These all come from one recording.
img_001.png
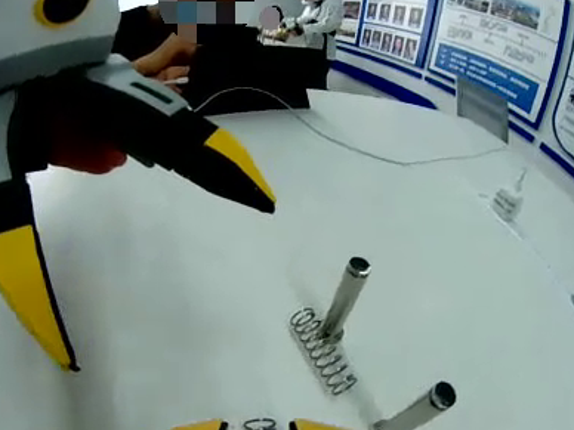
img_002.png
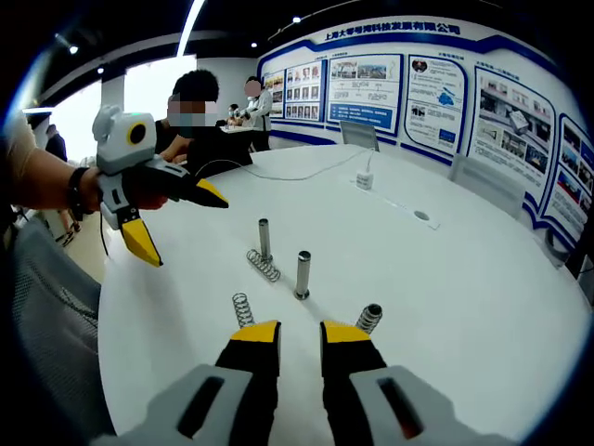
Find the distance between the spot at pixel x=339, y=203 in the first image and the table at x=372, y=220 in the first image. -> approx. 3.6 cm
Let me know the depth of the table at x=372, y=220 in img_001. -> approx. 28.4 cm
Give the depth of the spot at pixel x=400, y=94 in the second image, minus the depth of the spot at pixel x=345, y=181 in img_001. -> 124.7 cm
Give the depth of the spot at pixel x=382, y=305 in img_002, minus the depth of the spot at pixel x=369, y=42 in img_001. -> -292.8 cm
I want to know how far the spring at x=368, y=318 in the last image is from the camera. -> approx. 12.7 cm
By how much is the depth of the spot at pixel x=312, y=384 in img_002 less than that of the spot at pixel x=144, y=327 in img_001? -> 3.5 cm
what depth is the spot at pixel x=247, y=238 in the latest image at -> approx. 28.6 cm
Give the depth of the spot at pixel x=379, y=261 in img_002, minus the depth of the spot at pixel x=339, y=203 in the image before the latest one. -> -4.5 cm
